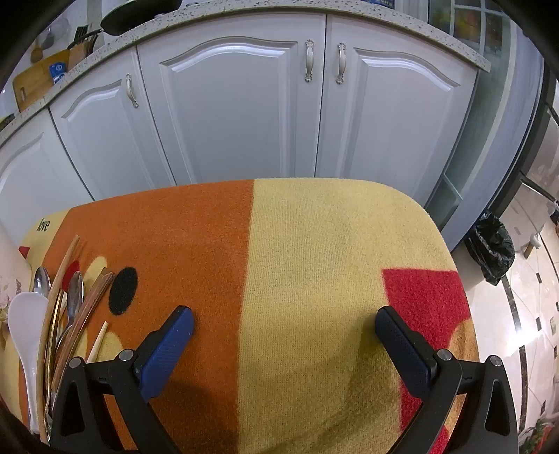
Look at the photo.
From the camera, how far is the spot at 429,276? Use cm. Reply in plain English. From where the picture was taken, the spot at 429,276 is about 12.5 centimeters away.
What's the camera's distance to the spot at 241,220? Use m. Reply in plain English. The camera sees the spot at 241,220 at a depth of 0.156 meters.
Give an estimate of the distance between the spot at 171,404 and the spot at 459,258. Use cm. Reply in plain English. As the crow flies, the spot at 171,404 to the spot at 459,258 is 86.0 centimeters.
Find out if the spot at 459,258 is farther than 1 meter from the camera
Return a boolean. false
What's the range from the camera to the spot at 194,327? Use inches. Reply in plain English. The camera sees the spot at 194,327 at a depth of 4.3 inches.
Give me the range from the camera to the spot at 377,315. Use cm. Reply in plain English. From the lens, the spot at 377,315 is about 10.6 centimeters away.
